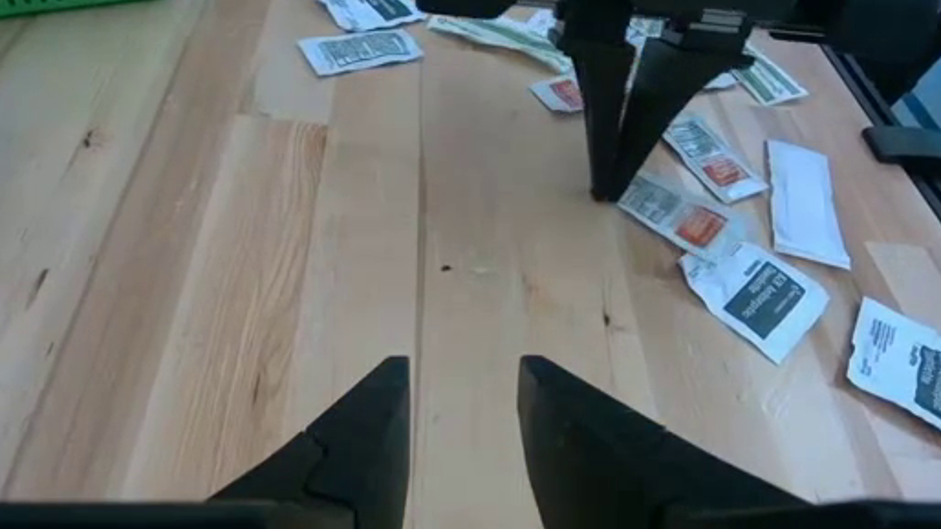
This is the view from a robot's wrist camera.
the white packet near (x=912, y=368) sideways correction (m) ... right 0.197
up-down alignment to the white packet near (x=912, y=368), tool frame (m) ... down 0.061
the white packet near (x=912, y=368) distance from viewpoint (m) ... 0.244
